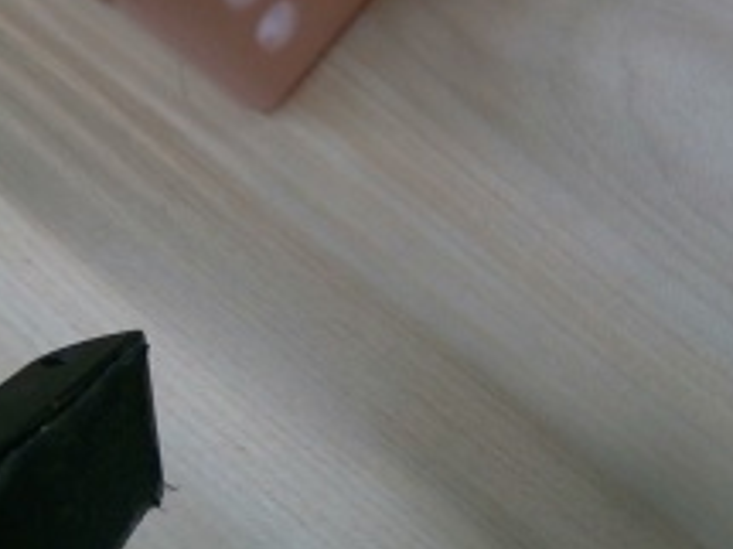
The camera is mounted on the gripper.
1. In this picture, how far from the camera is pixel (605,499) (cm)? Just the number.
13
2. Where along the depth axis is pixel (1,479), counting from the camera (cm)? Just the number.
6
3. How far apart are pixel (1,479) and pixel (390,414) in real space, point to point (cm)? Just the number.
9
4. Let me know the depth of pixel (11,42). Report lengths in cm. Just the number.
18
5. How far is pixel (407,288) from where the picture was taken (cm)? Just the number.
14
